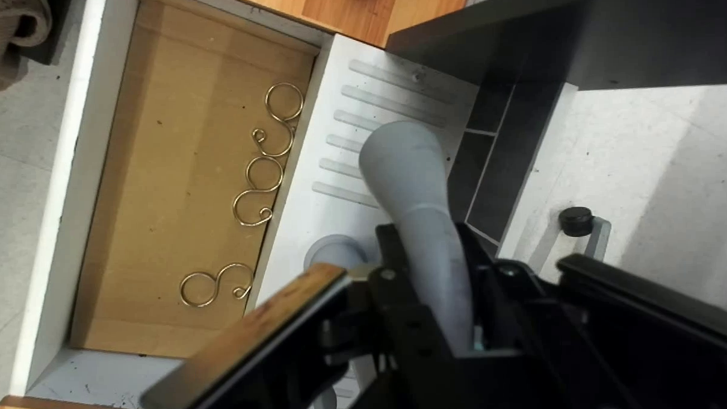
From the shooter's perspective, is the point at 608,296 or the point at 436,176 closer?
the point at 608,296

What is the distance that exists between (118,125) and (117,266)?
132 millimetres

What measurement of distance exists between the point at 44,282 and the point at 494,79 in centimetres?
35.3

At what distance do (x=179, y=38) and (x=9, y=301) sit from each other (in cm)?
78.5

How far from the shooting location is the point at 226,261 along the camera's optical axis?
0.438 m

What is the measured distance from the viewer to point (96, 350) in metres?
0.426

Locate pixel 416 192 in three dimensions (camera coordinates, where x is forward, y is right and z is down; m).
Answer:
(0.160, 0.019, -0.004)

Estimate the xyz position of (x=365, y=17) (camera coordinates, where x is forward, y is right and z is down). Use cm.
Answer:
(30.8, 0.1, -13.0)

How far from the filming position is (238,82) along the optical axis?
1.300 ft

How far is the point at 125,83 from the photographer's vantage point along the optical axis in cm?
37.3

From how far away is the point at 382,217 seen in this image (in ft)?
1.165

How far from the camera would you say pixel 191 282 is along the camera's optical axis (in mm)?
435

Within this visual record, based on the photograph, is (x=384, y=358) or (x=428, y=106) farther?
(x=428, y=106)

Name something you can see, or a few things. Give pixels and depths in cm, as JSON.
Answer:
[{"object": "sink", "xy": [165, 168], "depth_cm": 40.0}]

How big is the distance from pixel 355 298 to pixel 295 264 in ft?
0.777

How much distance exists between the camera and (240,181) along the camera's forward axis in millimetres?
420

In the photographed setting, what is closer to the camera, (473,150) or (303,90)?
(473,150)

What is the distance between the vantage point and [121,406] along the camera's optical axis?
0.374m
